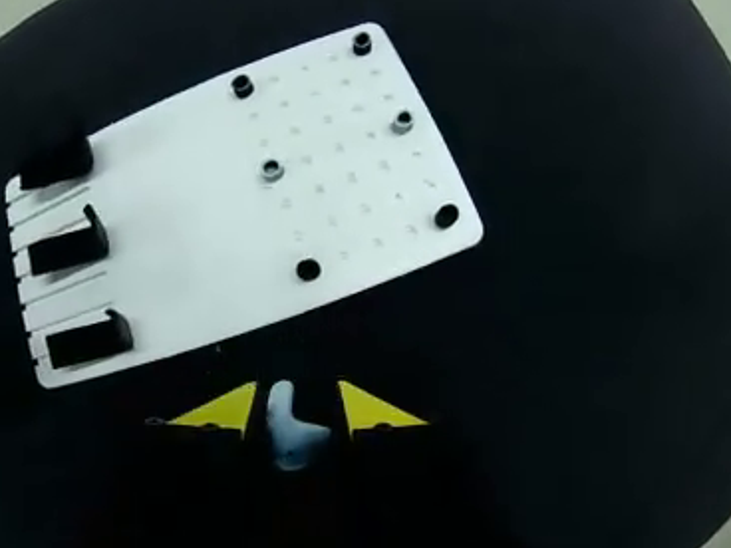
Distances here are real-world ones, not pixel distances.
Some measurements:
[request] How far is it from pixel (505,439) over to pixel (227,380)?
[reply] 16.2 cm.
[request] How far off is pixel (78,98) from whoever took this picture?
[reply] 23.6 cm.
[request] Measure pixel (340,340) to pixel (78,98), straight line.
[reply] 25.5 cm.
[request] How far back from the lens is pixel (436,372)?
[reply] 22.5 cm.
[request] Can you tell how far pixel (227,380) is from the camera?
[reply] 22.1 cm.
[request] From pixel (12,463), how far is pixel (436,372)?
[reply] 30.6 cm.
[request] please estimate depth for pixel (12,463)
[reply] 20.4 cm.
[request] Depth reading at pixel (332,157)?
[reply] 23.3 cm.
